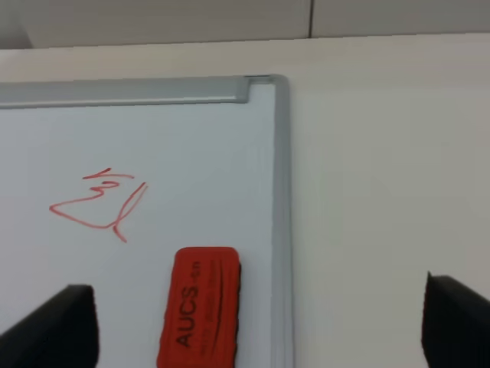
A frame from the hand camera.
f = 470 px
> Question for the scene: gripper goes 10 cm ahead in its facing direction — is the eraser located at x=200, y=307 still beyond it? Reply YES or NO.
YES
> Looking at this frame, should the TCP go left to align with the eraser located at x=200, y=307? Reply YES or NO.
YES
